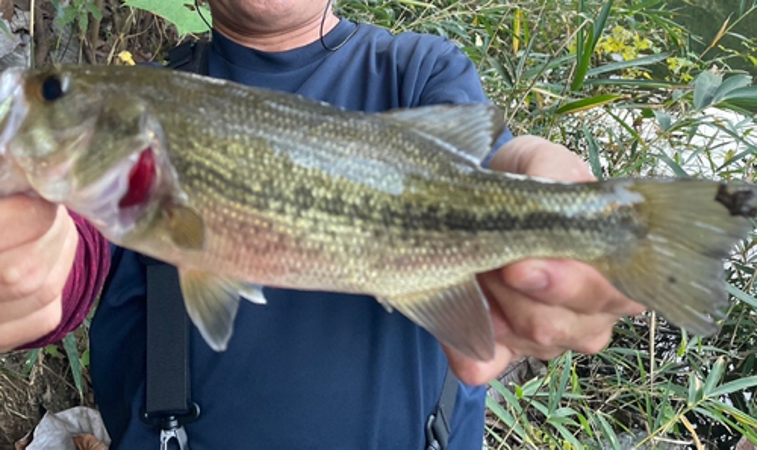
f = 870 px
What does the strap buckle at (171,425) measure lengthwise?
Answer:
2.0 inches
